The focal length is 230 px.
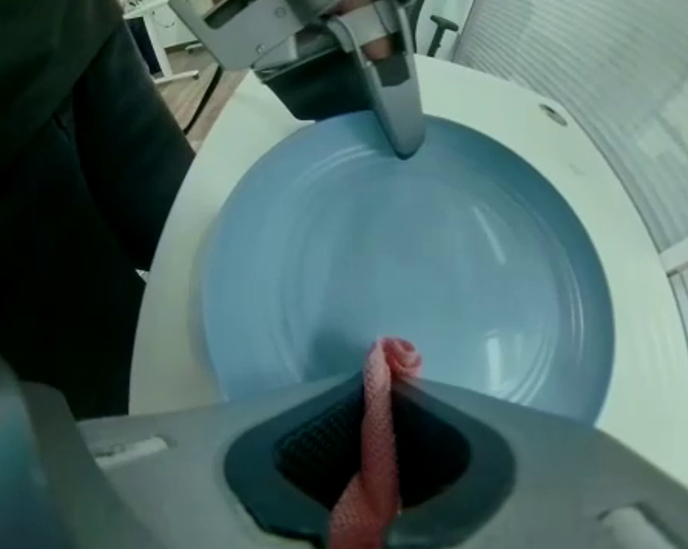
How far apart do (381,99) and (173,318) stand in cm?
17.8

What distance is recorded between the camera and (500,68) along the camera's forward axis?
0.469 meters

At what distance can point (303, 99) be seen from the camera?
0.461ft

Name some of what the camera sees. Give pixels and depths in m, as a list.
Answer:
- red cloth (381, 400): 0.094 m

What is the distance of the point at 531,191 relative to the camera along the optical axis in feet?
0.471

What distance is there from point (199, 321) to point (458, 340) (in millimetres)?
145

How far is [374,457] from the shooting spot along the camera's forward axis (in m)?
0.080

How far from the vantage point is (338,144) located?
0.471ft

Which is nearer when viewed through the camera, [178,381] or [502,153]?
[178,381]

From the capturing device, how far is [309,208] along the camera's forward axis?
5.62 inches

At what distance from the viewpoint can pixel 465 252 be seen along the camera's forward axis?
14.2cm

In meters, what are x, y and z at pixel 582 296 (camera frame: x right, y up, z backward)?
(0.170, -0.021, -0.117)

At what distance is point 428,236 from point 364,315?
2.64 inches

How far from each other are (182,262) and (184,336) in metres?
0.045

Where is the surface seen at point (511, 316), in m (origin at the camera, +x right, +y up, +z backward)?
(0.107, -0.030, -0.127)

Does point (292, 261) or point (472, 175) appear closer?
point (292, 261)

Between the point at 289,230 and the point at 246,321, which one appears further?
the point at 289,230

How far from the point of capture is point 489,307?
12.9 centimetres
